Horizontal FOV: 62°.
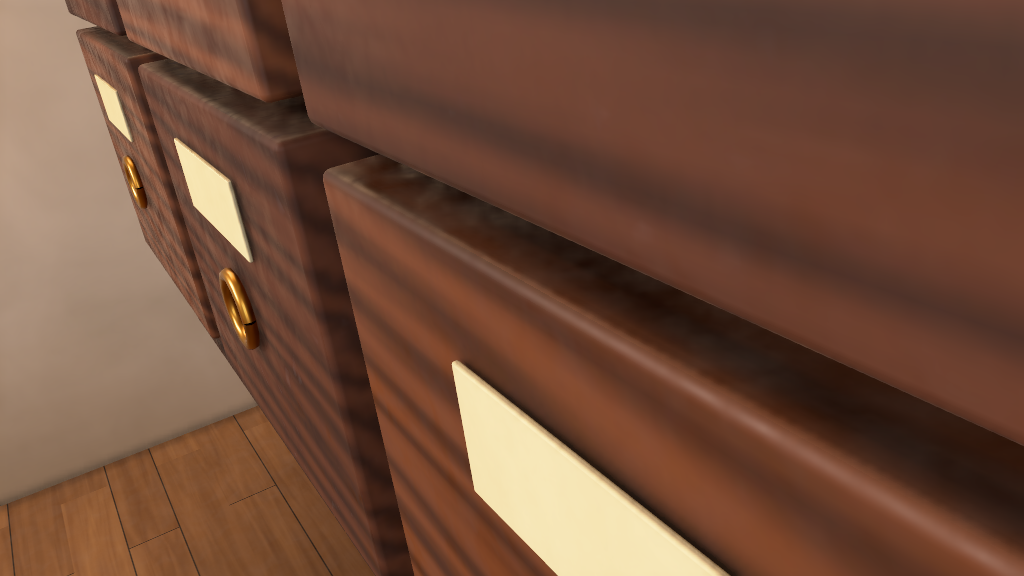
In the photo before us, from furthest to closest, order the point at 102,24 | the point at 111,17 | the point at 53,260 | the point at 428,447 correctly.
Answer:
1. the point at 53,260
2. the point at 102,24
3. the point at 111,17
4. the point at 428,447

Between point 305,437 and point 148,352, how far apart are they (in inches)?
68.15

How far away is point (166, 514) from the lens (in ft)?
7.54

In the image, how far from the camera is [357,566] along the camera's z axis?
2025 mm

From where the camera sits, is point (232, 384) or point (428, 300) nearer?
point (428, 300)

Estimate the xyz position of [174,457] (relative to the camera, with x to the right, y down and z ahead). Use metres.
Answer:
(-0.998, 0.501, 2.541)

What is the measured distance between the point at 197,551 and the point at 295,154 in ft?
5.76

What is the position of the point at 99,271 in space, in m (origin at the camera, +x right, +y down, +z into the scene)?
(-1.140, -0.046, 2.375)

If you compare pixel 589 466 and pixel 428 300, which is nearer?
pixel 589 466

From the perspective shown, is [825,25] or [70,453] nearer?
[825,25]

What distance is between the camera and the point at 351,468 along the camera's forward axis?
82.8 cm

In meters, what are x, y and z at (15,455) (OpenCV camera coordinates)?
(-1.391, 0.469, 2.408)

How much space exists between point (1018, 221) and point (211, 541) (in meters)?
2.27

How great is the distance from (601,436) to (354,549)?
185.5 cm

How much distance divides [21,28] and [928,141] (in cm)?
239.3

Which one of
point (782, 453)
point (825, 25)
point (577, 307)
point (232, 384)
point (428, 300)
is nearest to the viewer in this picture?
point (825, 25)

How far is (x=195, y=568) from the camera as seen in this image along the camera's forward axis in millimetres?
2090

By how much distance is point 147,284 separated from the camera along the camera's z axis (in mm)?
2454

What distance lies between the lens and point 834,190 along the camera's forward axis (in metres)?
0.21

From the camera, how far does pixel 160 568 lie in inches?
82.94

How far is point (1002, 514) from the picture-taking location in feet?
0.72

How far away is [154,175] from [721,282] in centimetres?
133.6

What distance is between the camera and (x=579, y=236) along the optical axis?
0.33 m
